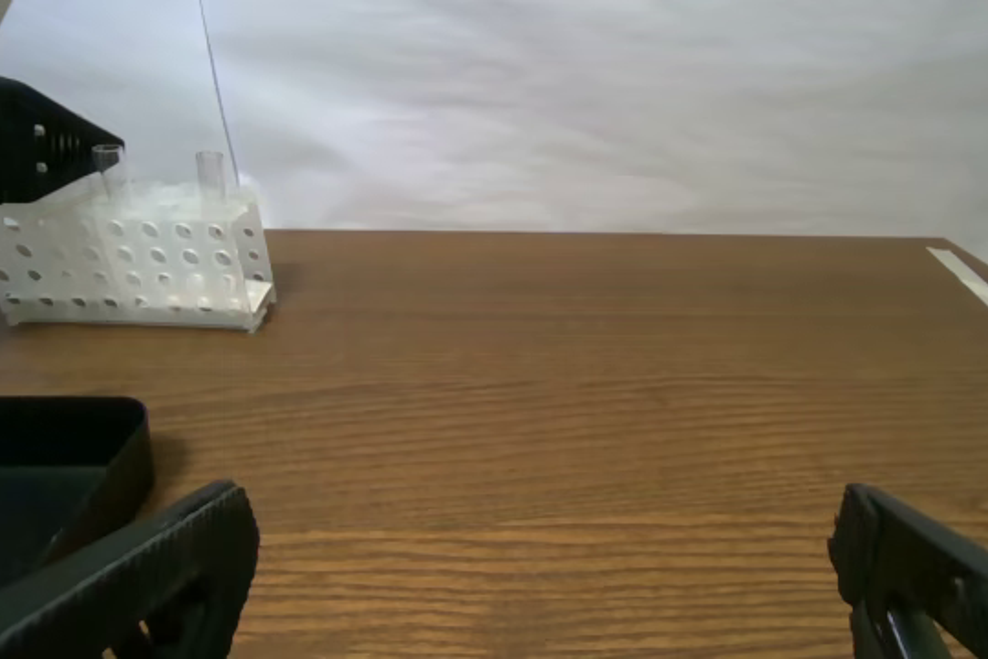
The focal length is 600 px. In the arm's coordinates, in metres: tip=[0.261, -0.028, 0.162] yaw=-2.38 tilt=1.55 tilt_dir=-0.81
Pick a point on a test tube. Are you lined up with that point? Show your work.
Test tube: at (108, 154)
Spot straight below the gripper: below the picture
Error right in the picture ≈ -0.286 m
Error up in the picture ≈ 0.319 m
Picture right, in the arm's axes = (cos(yaw), sin(yaw)) = (cos(-2.38), sin(-2.38)) = (-0.724, -0.690)
Picture up, in the arm's axes = (-sin(yaw), cos(yaw)) = (0.690, -0.724)
Move = error right × picture right + error up × picture up = -0.286 × (-0.724, -0.690) + 0.319 × (0.690, -0.724) = (0.427, -0.034) m
Goal = tip + move = (0.261, -0.028) + (0.427, -0.034) = (0.688, -0.062) m
Length of the move = √(0.427² + (-0.034)²) = 0.428 m
Lined up (within 0.02 m)? 0.428 ≥ 0.02, so no
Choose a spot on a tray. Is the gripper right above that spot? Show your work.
Tray: at (55, 451)
Spot straight below the gripper: below the picture
Error right in the picture ≈ -0.258 m
Error up in the picture ≈ 0.173 m
Picture right, in the arm's axes = (cos(yaw), sin(yaw)) = (cos(-2.38), sin(-2.38)) = (-0.724, -0.690)
Picture up, in the arm's axes = (-sin(yaw), cos(yaw)) = (0.690, -0.724)
Move = error right × picture right + error up × picture up = -0.258 × (-0.724, -0.690) + 0.173 × (0.690, -0.724) = (0.306, 0.053) m
Goal = tip + move = (0.261, -0.028) + (0.306, 0.053) = (0.567, 0.025) m
Length of the move = √(0.306² + 0.053²) = 0.311 m
Lined up (within 0.02 m)? 0.311 ≥ 0.02, so no
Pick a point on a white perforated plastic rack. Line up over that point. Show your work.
White perforated plastic rack: at (152, 259)
Spot straight below the gripper: below the picture
Error right in the picture ≈ -0.271 m
Error up in the picture ≈ 0.310 m
Picture right, in the arm's axes = (cos(yaw), sin(yaw)) = (cos(-2.38), sin(-2.38)) = (-0.724, -0.690)
Picture up, in the arm's axes = (-sin(yaw), cos(yaw)) = (0.690, -0.724)
Move = error right × picture right + error up × picture up = -0.271 × (-0.724, -0.690) + 0.310 × (0.690, -0.724) = (0.410, -0.037) m
Goal = tip + move = (0.261, -0.028) + (0.410, -0.037) = (0.671, -0.065) m
Length of the move = √(0.410² + (-0.037)²) = 0.412 m
Lined up before the move (within 0.02 m)? 0.412 ≥ 0.02, so no
